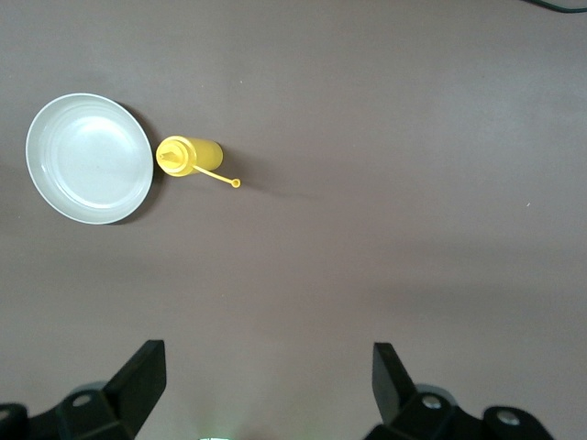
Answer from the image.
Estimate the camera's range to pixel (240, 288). Approximately 59.8 cm
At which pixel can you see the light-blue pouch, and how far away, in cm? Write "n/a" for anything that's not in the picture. n/a
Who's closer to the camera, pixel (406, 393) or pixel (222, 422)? Pixel (406, 393)
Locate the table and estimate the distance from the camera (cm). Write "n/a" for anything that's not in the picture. (265, 368), 62.8 cm
